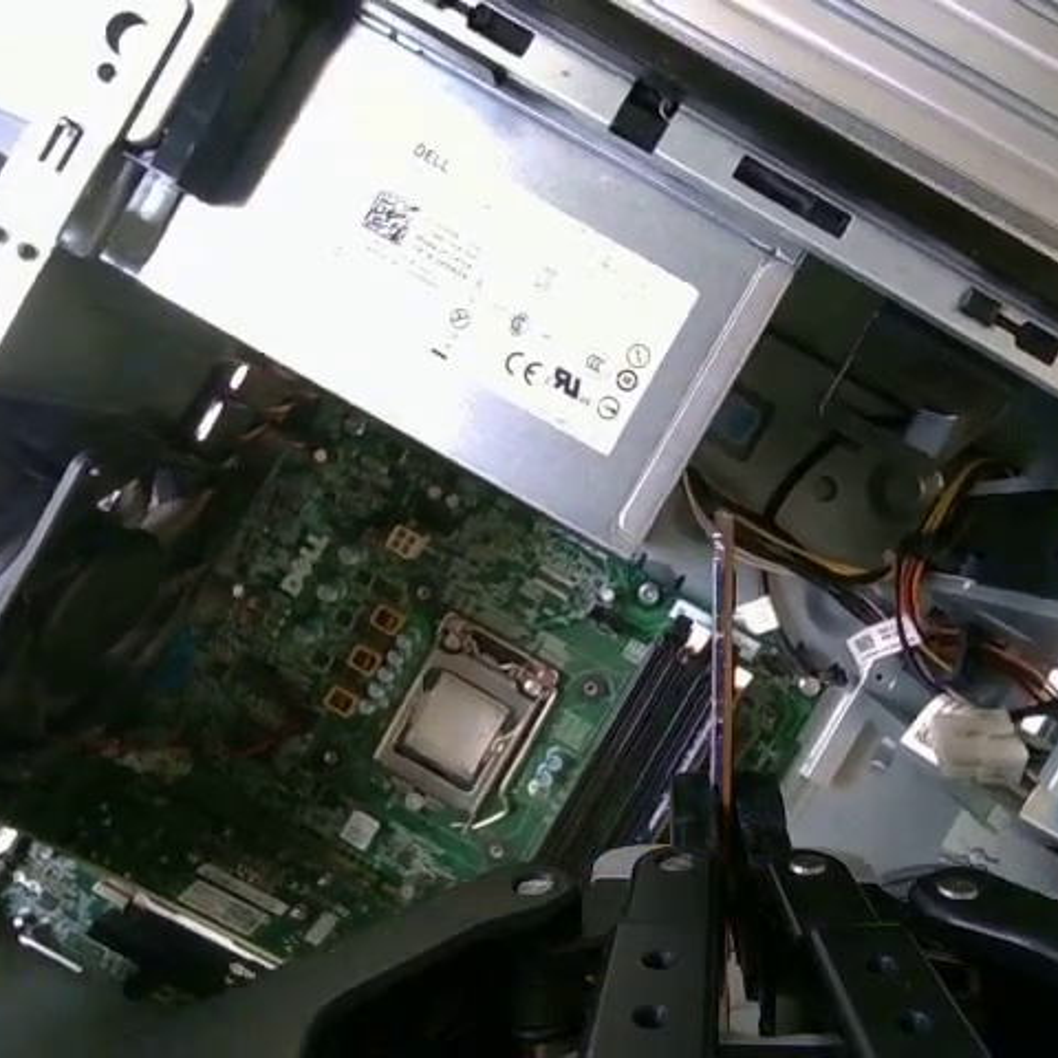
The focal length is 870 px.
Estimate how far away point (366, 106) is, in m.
0.195
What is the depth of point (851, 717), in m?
0.349
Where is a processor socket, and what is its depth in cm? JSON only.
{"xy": [463, 728], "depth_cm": 33.8}
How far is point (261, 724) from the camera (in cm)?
34.2
